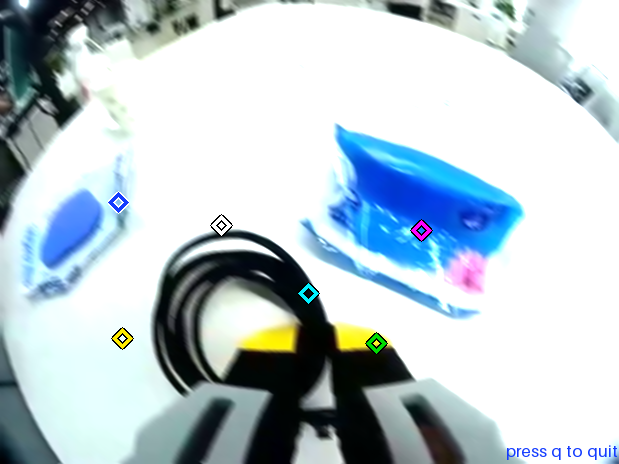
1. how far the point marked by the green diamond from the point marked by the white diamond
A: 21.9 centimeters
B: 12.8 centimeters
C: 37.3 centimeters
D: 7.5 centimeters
B
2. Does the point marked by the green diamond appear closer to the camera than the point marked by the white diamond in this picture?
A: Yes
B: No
A
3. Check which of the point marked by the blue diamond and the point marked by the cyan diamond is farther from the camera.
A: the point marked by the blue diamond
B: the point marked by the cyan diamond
A
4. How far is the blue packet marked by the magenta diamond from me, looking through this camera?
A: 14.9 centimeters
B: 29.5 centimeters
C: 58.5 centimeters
A
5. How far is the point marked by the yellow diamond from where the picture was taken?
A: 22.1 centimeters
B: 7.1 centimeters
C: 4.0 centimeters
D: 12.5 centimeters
D
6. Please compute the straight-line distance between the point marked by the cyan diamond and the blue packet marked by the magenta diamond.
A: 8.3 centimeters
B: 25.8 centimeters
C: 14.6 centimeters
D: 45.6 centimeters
A
